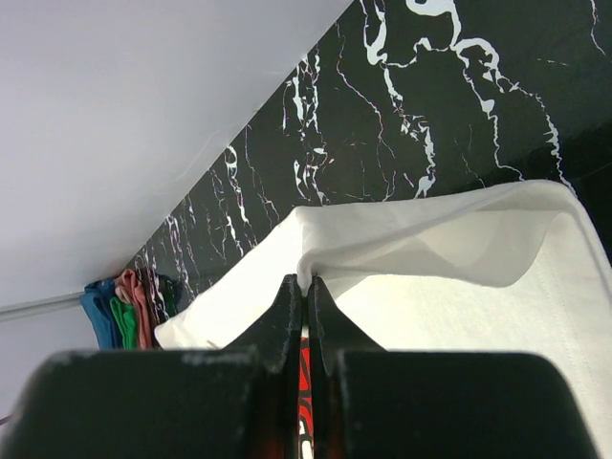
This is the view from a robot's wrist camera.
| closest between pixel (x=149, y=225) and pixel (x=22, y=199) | Pixel (x=22, y=199). |
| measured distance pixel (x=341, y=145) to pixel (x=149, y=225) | 431 mm. |
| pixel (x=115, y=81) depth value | 272 mm. |
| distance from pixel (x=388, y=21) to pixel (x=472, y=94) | 80 mm. |
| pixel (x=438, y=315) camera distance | 230 mm. |
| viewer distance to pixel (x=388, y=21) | 241 mm. |
